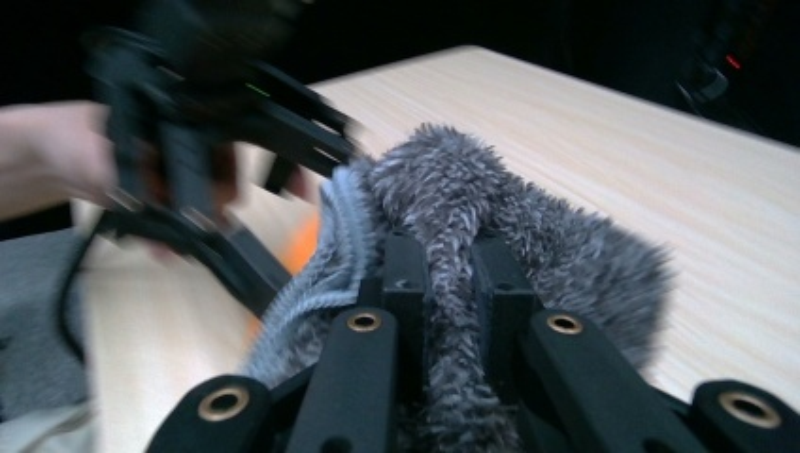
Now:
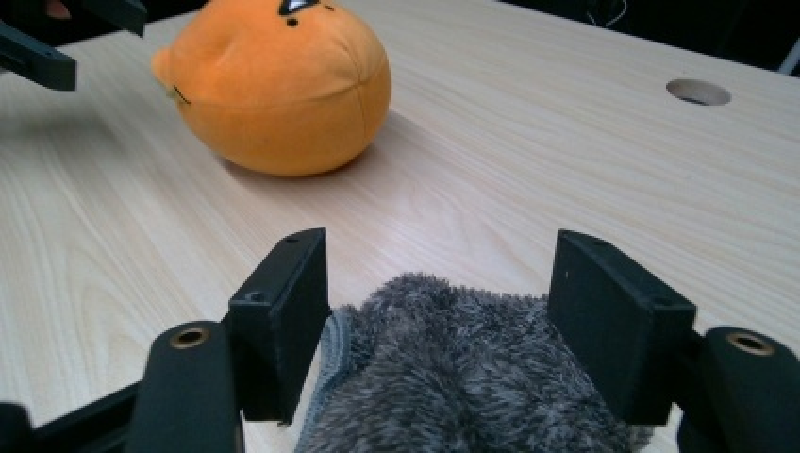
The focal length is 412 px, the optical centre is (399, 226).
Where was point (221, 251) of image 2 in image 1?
hidden
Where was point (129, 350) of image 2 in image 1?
out of view
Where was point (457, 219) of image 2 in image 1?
hidden
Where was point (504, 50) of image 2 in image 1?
[635, 152]
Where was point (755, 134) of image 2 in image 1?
out of view
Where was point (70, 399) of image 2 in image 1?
out of view
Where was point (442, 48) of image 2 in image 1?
[567, 144]
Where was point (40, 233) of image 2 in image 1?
[195, 320]
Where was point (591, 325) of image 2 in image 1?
on the gripper
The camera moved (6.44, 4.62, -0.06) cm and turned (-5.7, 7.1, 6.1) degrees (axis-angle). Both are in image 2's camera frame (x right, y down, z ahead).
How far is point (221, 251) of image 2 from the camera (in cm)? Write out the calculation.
In image 1: hidden, so can't triangulate
Depth ≈ 23.7 cm
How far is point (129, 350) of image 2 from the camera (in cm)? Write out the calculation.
In image 1: out of view, so can't triangulate
Depth ≈ 19.4 cm
